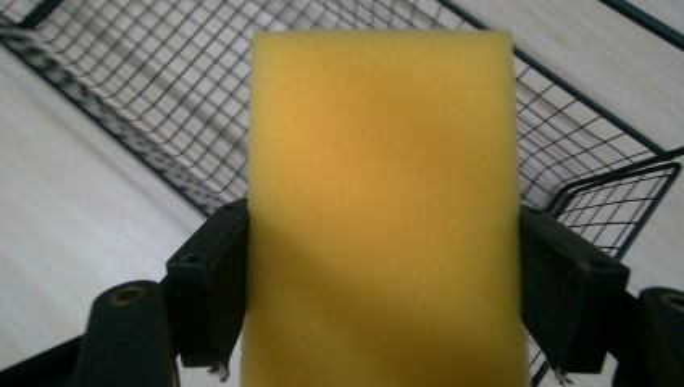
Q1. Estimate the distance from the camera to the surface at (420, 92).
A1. 8.8 centimetres

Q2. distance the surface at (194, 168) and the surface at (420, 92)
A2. 18.7 centimetres

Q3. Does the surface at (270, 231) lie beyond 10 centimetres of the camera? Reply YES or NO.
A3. NO

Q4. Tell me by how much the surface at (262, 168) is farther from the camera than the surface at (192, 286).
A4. 2.3 centimetres

